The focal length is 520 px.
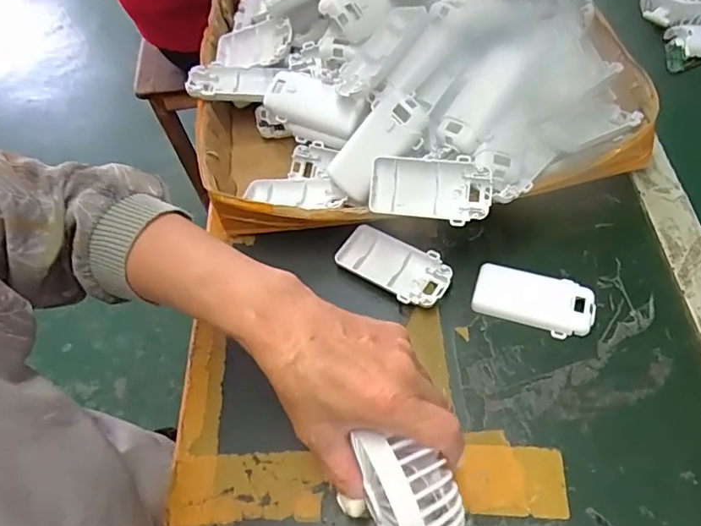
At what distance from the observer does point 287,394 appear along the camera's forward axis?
11.33 inches

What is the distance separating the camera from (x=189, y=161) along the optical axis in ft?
3.45

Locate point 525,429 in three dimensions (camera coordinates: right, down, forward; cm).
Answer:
(12.7, 12.1, 36.4)

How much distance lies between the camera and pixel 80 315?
1.20m

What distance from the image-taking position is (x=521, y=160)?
1.337ft

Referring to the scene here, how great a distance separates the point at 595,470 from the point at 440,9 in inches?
14.68

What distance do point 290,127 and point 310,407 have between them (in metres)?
0.29

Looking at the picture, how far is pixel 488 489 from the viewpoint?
13.55 inches

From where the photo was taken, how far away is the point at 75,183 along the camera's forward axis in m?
0.35

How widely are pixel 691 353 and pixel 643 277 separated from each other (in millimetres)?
70

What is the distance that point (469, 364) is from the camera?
1.291 ft

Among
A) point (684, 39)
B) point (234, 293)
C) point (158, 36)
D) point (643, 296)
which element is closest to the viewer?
point (234, 293)

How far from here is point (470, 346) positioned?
0.40 metres

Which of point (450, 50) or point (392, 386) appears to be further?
point (450, 50)

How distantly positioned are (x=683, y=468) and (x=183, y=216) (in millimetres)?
382

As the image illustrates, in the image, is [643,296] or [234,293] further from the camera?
[643,296]

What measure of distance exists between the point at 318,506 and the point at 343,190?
0.801ft

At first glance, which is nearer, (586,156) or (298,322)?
(298,322)

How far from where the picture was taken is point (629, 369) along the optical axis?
376 millimetres

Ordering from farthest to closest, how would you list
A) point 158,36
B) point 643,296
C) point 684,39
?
1. point 158,36
2. point 684,39
3. point 643,296

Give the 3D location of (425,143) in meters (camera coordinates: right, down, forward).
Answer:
(0.063, -0.099, 0.426)

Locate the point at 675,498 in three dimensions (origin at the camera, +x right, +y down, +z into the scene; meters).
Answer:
(0.218, 0.158, 0.327)

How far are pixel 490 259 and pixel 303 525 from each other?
24.8 centimetres
